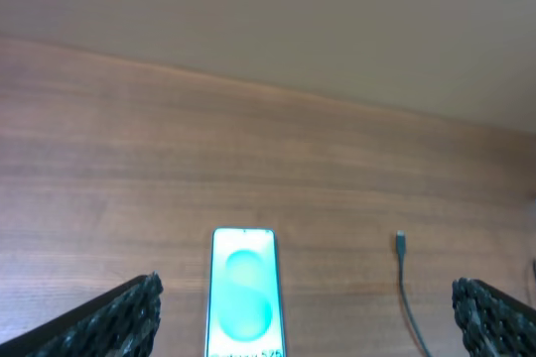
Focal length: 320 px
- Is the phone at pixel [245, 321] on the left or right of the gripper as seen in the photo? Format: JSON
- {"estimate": "left"}
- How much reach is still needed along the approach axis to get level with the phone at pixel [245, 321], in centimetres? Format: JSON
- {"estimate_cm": 14.1}
